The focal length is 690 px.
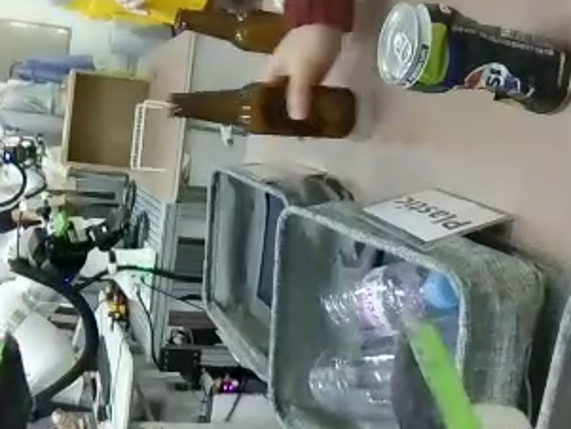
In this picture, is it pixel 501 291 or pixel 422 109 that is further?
pixel 422 109

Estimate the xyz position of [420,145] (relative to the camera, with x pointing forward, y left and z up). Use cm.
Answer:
(64.8, -12.9, 6.4)

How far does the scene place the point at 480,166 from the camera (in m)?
0.557

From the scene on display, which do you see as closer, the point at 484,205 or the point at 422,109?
the point at 484,205

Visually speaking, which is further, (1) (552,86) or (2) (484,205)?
(2) (484,205)

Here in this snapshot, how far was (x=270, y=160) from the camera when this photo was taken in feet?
3.355

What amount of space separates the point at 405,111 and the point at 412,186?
3.11 inches

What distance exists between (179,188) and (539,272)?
2020 mm

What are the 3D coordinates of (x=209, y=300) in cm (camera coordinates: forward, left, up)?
(99.5, 10.9, -12.6)

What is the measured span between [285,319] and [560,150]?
1.044 feet

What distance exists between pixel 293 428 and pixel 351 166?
0.298m

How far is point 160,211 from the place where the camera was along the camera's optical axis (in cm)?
248.0

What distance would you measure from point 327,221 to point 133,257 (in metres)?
2.015

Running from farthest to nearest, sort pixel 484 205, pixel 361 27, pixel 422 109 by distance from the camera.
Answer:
pixel 361 27, pixel 422 109, pixel 484 205

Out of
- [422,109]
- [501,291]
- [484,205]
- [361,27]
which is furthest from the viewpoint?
[361,27]

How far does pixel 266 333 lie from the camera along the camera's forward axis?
3.065ft

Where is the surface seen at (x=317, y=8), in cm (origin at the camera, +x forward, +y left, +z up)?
(68.0, -3.6, 20.8)

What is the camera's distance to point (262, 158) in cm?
106.2

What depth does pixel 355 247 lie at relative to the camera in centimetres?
67.5

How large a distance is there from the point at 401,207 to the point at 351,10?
0.245m

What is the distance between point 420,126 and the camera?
645 millimetres

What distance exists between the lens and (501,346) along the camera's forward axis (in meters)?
0.417

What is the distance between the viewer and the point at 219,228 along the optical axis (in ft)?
3.247
